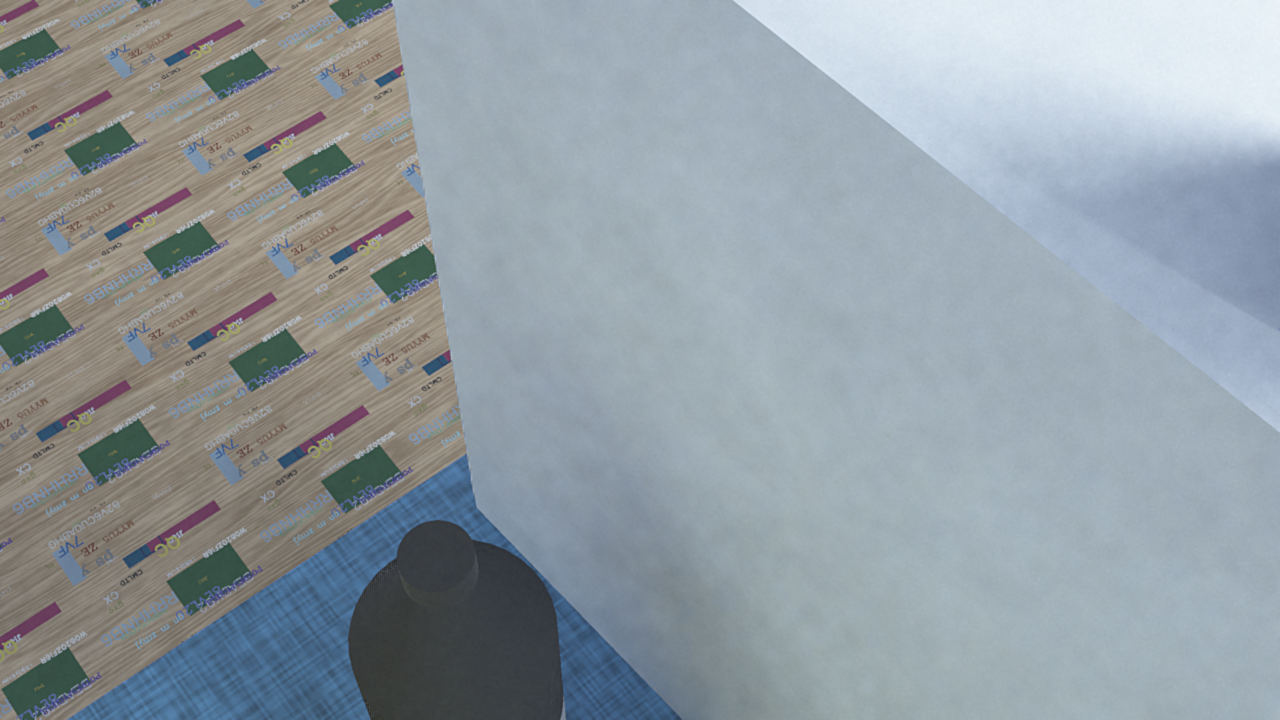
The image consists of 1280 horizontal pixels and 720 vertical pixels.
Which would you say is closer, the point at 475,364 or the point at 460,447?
the point at 475,364

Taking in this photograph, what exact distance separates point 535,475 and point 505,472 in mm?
44

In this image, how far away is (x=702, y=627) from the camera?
2.682ft

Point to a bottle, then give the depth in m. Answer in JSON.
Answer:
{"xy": [456, 634], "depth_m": 0.673}

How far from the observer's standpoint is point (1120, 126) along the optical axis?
0.44 m

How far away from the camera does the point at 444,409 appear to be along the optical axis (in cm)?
189.6

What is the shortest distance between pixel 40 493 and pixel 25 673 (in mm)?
204

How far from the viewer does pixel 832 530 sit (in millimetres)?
629

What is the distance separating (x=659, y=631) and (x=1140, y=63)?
1.609 ft

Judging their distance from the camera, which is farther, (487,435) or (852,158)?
(487,435)

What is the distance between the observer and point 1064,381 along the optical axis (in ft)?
1.48

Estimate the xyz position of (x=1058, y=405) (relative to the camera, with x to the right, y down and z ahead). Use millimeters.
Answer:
(112, 12, 461)

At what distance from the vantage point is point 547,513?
90.3cm

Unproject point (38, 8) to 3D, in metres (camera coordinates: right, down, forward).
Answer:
(-0.767, -0.448, 2.194)

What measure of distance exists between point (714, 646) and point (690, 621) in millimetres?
17

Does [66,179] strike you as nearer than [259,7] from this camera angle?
Yes

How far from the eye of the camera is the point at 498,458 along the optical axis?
2.990 ft

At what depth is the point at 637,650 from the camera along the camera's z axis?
930mm
